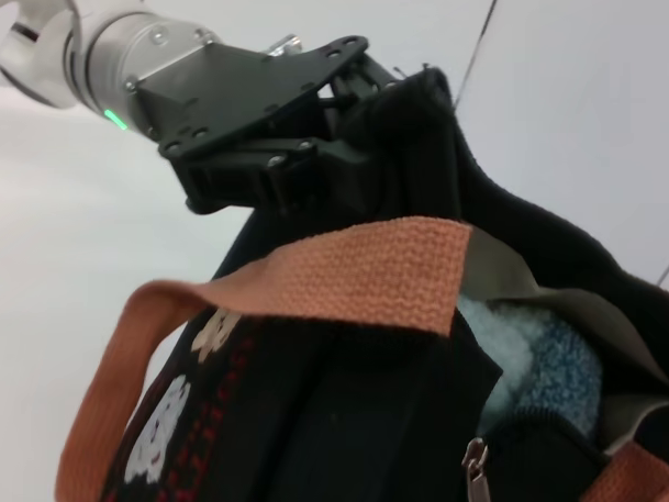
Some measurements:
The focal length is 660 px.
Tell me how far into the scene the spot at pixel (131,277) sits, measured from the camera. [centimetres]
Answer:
~53.2 centimetres.
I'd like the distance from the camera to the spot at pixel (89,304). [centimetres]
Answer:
~50.0 centimetres.
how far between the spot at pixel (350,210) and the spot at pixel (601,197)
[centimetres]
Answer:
~48.0 centimetres.
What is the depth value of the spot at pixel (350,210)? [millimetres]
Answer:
~186 millimetres.
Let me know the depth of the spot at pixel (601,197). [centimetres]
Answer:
~60.3 centimetres.
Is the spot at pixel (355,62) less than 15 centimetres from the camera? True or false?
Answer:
False.
